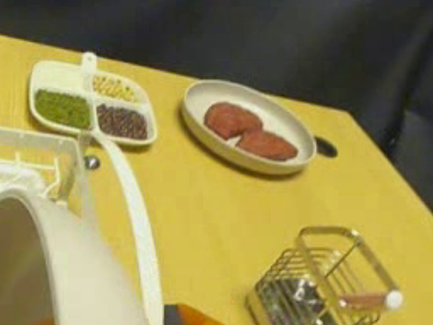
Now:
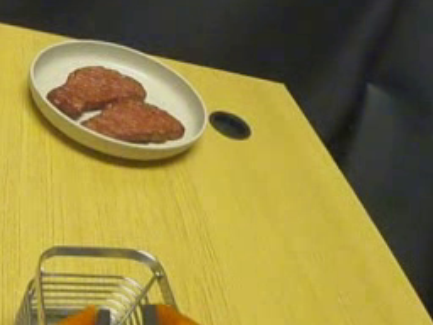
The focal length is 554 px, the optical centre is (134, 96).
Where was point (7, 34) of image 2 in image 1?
[152, 76]
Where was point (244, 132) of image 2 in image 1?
[333, 153]
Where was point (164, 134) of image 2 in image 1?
[287, 155]
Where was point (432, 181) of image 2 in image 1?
out of view
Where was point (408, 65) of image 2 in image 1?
out of view
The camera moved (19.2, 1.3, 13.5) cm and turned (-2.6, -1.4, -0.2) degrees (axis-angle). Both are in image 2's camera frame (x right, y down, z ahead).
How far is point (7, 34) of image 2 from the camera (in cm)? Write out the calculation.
In image 1: (152, 76)
Lens distortion: too large to triangulate
Estimated depth ~ 68.8 cm
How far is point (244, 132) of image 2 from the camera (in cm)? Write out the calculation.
In image 1: (333, 153)
Lens distortion: too large to triangulate
Estimated depth ~ 68.8 cm
